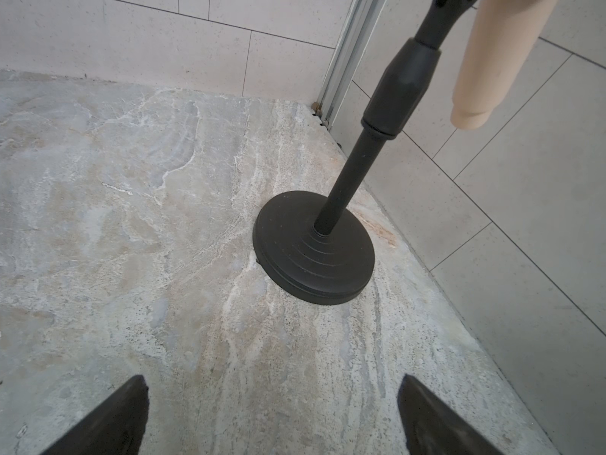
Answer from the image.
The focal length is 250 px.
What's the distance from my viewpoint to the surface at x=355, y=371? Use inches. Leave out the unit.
7.5
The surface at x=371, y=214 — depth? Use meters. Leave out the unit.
0.327
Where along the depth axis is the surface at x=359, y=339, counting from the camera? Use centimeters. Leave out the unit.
20.8
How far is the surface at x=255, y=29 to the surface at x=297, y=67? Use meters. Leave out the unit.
0.089
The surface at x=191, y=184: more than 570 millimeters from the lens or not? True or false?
False
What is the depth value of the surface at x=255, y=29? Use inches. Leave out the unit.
14.9
